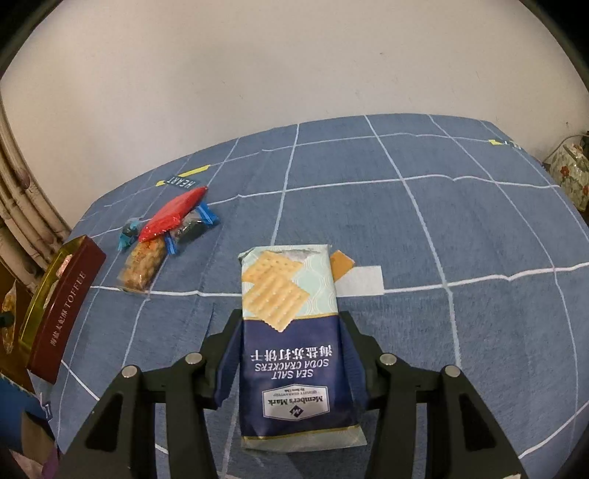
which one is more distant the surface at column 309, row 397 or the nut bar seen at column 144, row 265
nut bar seen at column 144, row 265

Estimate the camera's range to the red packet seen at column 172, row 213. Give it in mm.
218

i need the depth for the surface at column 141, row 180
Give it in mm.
469

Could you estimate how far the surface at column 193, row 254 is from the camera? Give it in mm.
209

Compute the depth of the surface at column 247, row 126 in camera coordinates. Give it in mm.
402

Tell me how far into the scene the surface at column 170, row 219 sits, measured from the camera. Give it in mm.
215

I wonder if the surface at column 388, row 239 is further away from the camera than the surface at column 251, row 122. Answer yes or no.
no

